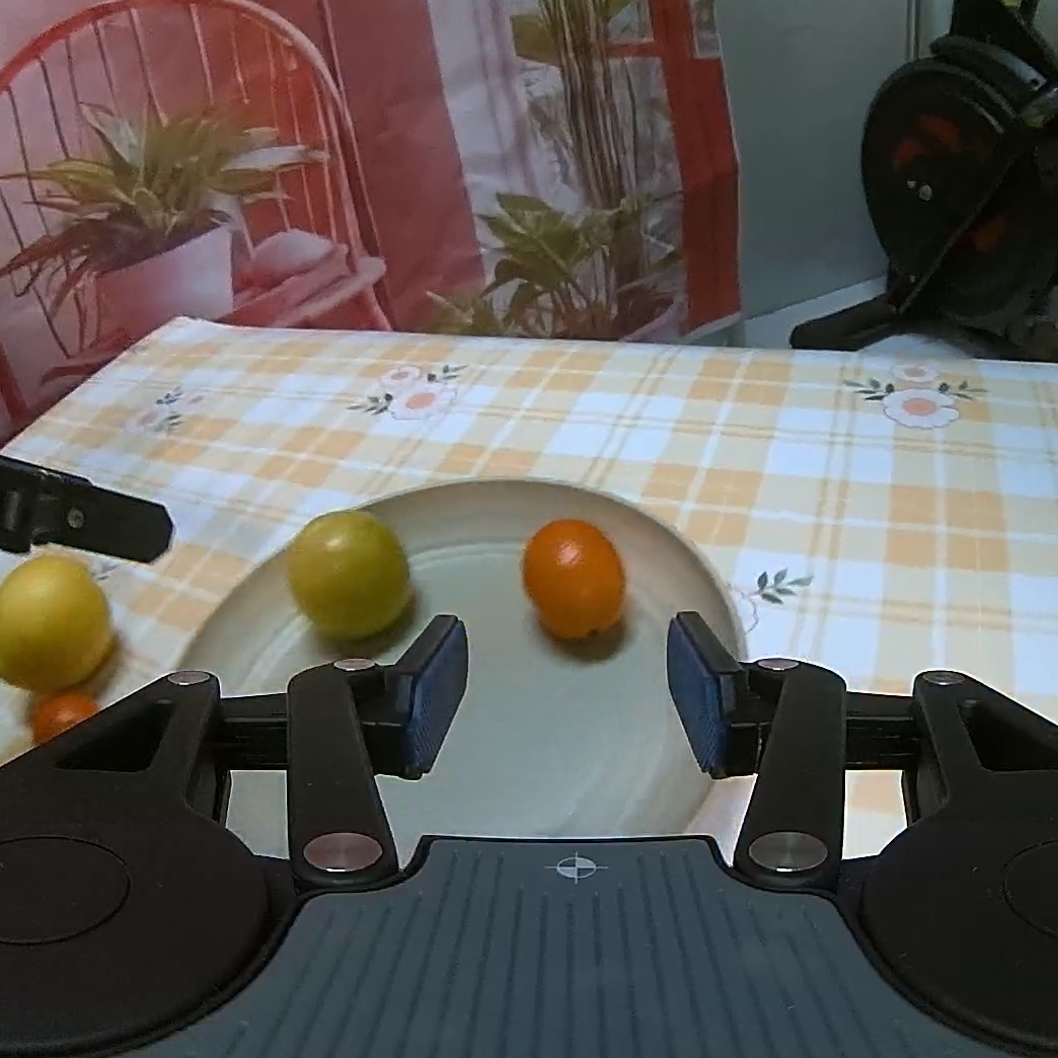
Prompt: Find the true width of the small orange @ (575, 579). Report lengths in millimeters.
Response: 34 millimeters, roughly.

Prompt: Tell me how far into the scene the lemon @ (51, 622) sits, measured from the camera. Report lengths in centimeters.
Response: 24.9 centimeters.

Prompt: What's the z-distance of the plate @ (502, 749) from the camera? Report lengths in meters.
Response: Roughly 0.225 meters from the viewpoint.

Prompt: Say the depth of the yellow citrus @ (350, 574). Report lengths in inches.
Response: 10.0 inches from the camera.

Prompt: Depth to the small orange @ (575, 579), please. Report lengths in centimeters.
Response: It's about 24.4 centimeters away.

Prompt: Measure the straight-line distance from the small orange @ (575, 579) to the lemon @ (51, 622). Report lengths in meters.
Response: ~0.213 meters

